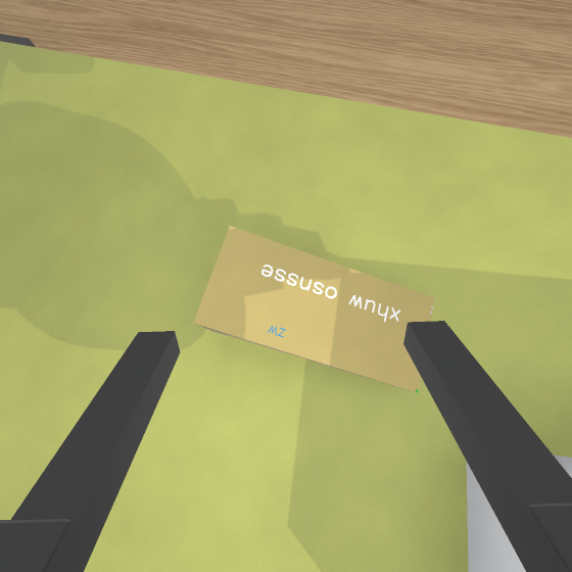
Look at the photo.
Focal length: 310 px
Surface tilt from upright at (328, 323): 75 degrees
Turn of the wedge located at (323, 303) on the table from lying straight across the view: 17 degrees
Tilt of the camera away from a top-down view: 16 degrees
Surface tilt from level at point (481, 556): 90 degrees
